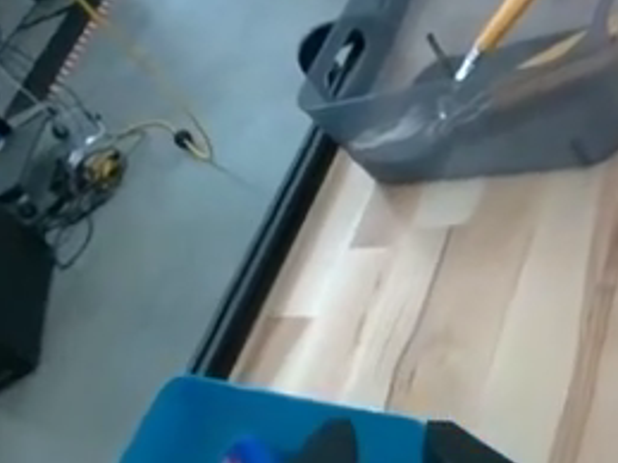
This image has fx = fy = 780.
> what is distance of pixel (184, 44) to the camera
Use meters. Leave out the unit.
3.38
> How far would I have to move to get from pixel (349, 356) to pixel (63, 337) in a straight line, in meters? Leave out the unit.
2.14
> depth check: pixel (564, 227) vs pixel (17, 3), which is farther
pixel (17, 3)
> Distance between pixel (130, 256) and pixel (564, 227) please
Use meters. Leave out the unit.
2.20
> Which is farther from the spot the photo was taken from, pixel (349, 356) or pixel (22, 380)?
pixel (22, 380)
